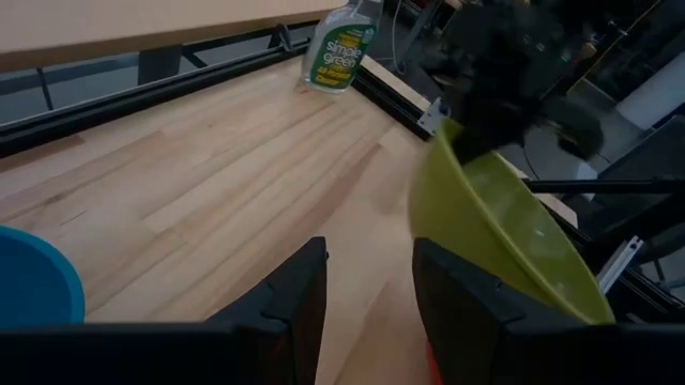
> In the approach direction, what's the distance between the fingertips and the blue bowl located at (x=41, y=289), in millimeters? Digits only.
112
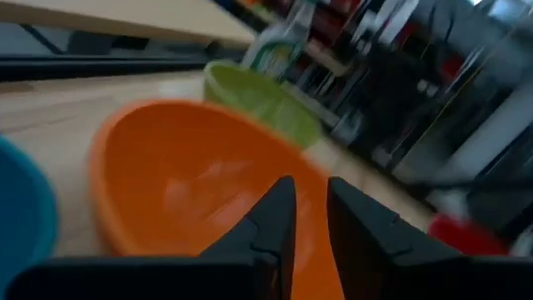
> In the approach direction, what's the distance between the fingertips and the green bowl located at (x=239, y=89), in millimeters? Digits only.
412
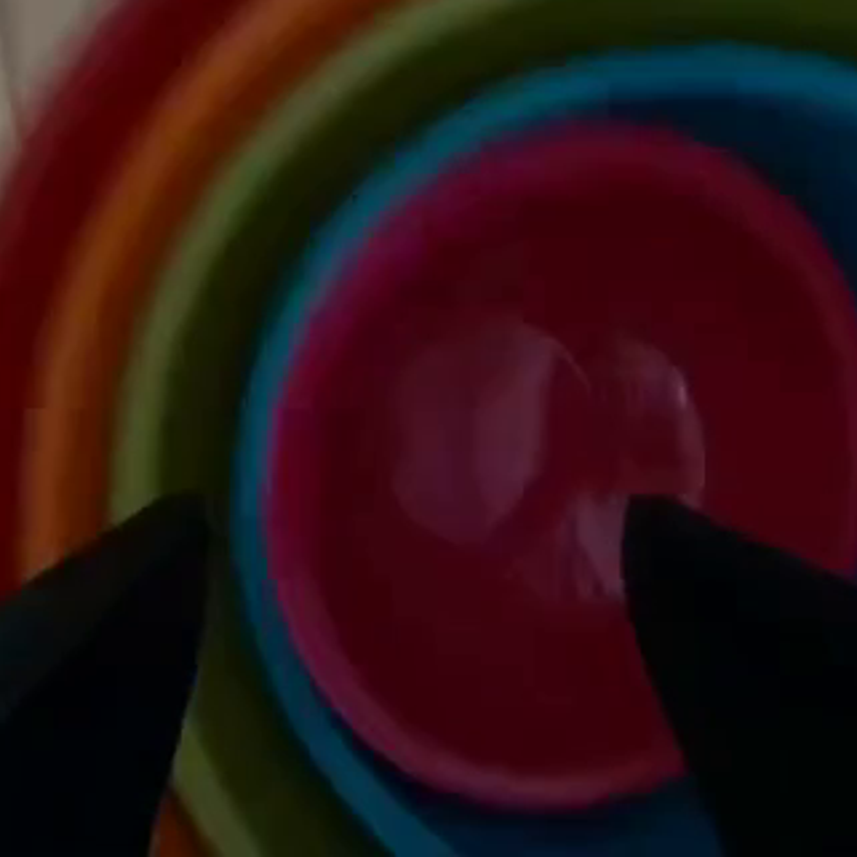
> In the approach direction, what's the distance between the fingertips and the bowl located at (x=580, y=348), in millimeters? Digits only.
51
